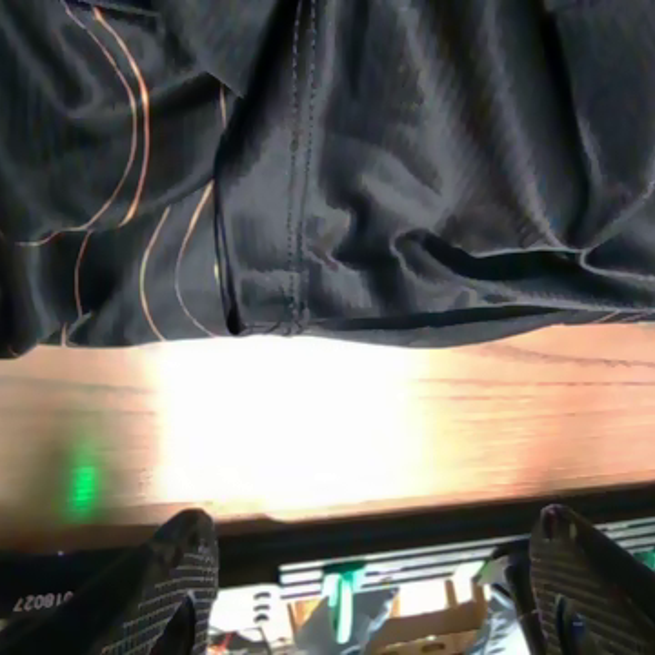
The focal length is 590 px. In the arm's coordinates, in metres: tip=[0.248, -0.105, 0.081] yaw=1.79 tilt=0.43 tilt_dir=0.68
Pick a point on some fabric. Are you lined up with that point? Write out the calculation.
Fabric: pixel (390, 171)
Going straight down, the gripper lands at: (307, 220)
Error right in the picture ≈ 0.020 m
Error up in the picture ≈ 0.013 m
Picture right, in the arm's axes = (cos(yaw), sin(yaw)) = (cos(1.79), sin(1.79)) = (-0.217, 0.976)
Picture up, in the arm's axes = (-sin(yaw), cos(yaw)) = (-0.976, -0.217)
Move = error right × picture right + error up × picture up = 0.020 × (-0.217, 0.976) + 0.013 × (-0.976, -0.217) = (-0.017, 0.017) m
Target = tip + move = (0.248, -0.105) + (-0.017, 0.017) = (0.231, -0.088) m
Distance to move = √((-0.017)² + 0.017²) = 0.024 m
Lined up (within 0.02 m)? 0.024 ≥ 0.02, so no
